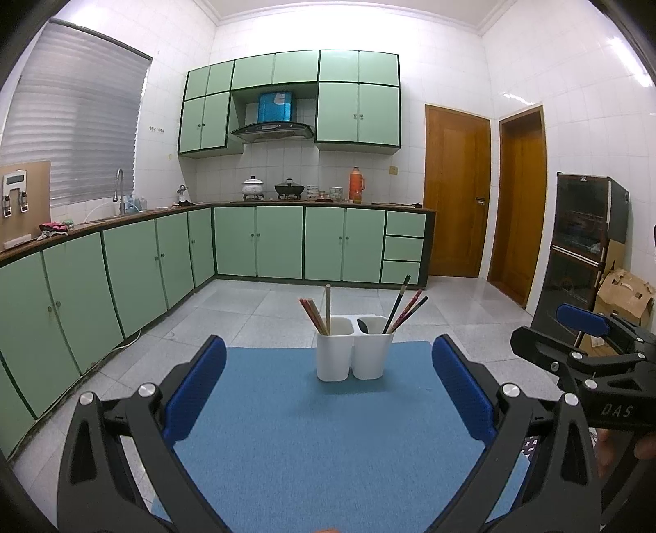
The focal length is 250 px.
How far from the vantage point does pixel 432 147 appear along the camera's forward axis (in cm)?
243.5

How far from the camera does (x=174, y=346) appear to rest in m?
1.279

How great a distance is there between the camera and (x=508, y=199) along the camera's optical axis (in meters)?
2.351

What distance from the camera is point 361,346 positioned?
1.502ft

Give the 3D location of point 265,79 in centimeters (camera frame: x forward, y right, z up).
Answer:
(191.5, -63.5, 186.8)

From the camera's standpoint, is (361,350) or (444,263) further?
(444,263)

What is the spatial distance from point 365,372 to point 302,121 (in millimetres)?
2718

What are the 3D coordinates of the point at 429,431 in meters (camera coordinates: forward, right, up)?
(0.345, 0.172, -0.281)

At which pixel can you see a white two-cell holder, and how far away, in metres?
[357,353], 0.467 metres

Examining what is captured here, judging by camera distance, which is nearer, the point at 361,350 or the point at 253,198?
the point at 361,350

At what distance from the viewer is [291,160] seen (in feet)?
8.477

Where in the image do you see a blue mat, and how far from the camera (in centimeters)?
(328, 451), 31.6 centimeters

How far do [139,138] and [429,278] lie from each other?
10.993 ft

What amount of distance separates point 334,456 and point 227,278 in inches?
95.59

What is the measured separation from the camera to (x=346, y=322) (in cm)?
49.8

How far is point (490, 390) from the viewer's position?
0.233 feet

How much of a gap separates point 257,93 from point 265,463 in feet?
9.457

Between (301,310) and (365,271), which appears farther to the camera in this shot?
(365,271)

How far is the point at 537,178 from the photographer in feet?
5.731
